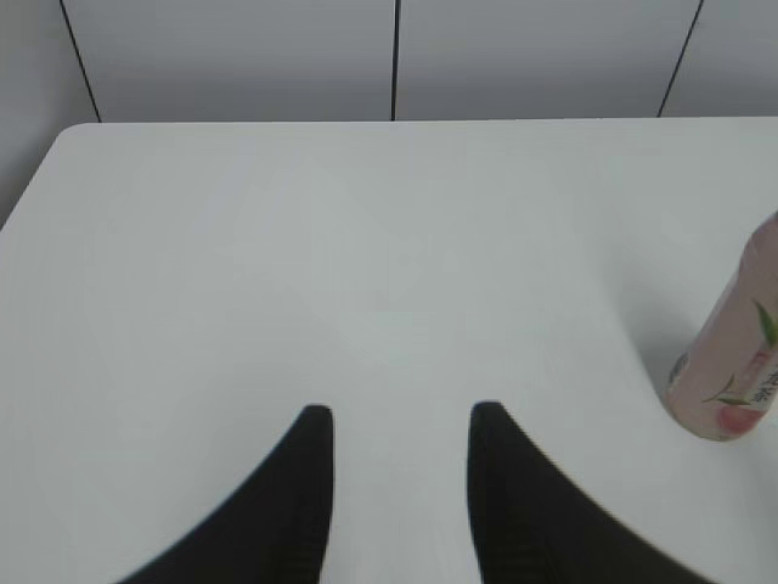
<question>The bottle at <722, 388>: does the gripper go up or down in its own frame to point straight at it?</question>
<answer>down</answer>
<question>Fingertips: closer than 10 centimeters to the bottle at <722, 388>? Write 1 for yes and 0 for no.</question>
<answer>0</answer>
